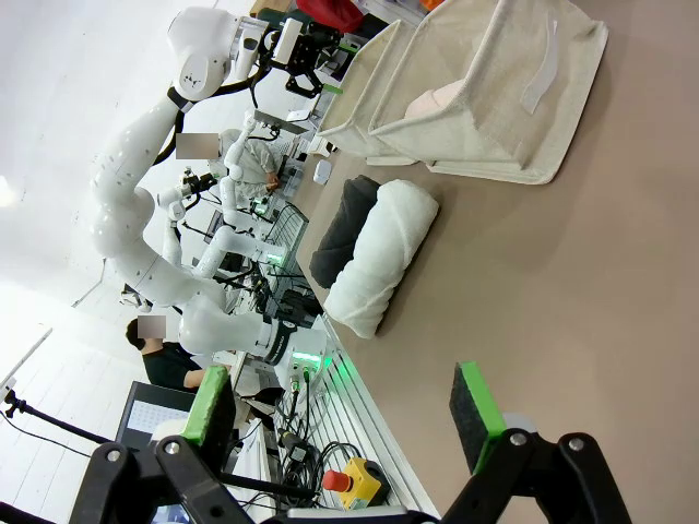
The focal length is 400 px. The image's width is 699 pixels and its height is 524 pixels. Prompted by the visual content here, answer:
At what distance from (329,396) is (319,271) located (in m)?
0.394

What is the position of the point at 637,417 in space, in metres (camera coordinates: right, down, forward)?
(0.186, 0.096, 0.196)

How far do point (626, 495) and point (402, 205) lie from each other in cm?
40.3

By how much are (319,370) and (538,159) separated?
826 mm

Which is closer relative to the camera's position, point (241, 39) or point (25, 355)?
point (241, 39)

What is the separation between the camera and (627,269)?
243mm

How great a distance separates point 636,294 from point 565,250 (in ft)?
0.283

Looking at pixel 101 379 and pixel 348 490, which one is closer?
pixel 348 490

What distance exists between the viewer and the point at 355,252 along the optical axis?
536mm

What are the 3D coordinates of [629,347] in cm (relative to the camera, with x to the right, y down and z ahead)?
(19.2, 5.3, 22.1)

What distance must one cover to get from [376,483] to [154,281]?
655 millimetres

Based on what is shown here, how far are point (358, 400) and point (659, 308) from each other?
0.692 m

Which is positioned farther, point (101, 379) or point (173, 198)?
point (101, 379)

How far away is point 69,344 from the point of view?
12.892 ft

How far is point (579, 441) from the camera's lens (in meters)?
0.086

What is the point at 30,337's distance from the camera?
11.817ft

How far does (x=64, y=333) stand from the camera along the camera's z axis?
402.4 cm

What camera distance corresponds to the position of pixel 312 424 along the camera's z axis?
0.972 m

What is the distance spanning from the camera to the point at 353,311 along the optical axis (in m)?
0.517

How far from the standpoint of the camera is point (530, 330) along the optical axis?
315 mm

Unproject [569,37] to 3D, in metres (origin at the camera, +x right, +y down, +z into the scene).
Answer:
(0.234, -0.249, 0.325)

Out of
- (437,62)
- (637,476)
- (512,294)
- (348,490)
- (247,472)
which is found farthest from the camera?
(247,472)

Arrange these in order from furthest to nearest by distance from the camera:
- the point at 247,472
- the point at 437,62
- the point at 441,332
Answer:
the point at 247,472, the point at 437,62, the point at 441,332
